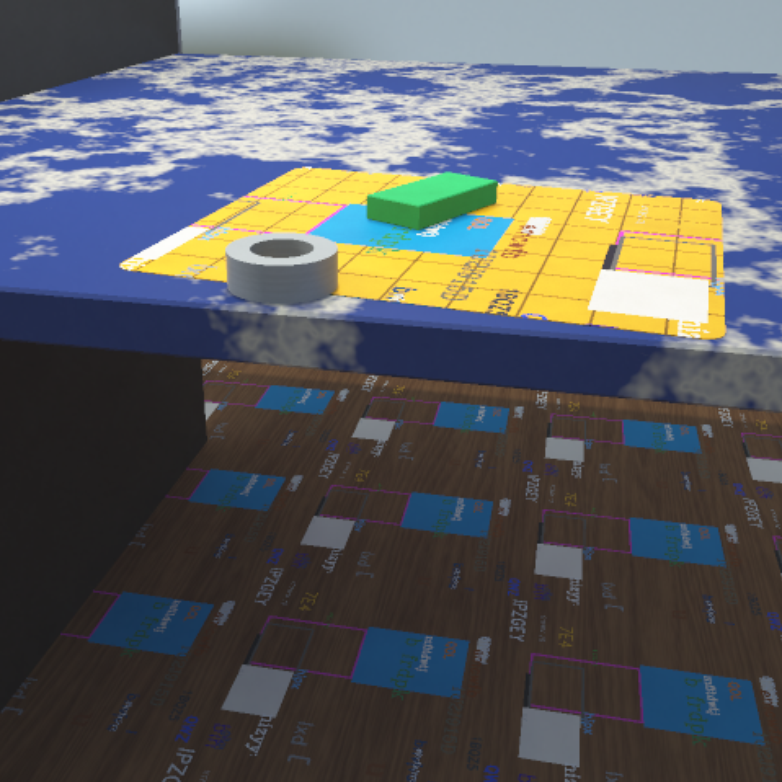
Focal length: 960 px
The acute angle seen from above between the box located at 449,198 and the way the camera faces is 38°.
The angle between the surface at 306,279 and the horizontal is 90°.
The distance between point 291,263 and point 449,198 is 173 millimeters.
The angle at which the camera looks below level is 25°.
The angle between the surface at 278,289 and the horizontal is 90°.
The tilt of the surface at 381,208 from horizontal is 89°.
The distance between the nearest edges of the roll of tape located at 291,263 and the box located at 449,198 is 97 millimeters.
